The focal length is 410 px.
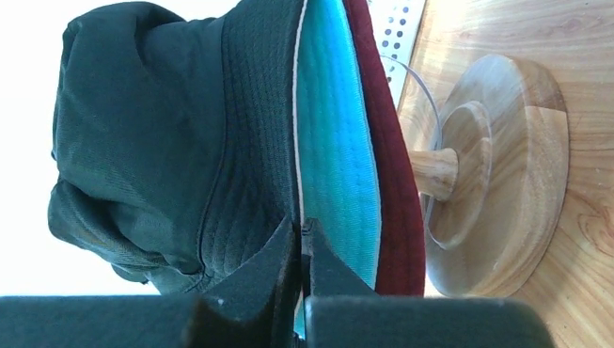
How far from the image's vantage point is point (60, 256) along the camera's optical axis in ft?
3.260

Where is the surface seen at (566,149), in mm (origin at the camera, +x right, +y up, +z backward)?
(121, 12, -183)

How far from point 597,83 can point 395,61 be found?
36.5 centimetres

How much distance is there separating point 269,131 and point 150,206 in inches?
2.49

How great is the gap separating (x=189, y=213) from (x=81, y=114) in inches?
2.49

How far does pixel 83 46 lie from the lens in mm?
180

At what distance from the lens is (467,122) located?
0.243 m

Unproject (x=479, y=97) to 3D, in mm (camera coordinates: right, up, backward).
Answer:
(105, 47, -242)

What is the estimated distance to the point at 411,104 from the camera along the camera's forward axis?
486 mm

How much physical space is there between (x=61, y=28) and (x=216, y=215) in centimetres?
86.7

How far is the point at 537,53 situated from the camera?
8.89 inches

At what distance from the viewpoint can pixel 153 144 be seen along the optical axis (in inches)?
6.80

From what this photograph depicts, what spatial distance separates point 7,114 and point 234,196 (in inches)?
37.66

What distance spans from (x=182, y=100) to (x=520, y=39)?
205mm

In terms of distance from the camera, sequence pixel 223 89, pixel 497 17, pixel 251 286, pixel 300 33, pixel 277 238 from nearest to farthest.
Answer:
pixel 251 286
pixel 277 238
pixel 300 33
pixel 223 89
pixel 497 17

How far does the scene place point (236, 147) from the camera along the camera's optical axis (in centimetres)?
16.9

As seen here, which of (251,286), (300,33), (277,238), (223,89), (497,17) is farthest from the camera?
(497,17)

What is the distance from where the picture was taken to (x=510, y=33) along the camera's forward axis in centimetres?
26.2

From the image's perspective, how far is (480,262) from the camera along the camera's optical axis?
205 mm

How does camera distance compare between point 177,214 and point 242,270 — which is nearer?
point 242,270

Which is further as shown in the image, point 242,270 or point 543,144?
point 543,144

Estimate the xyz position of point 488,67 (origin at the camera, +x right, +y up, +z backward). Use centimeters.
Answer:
(10.9, 6.4, -23.8)

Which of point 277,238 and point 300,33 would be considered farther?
point 300,33
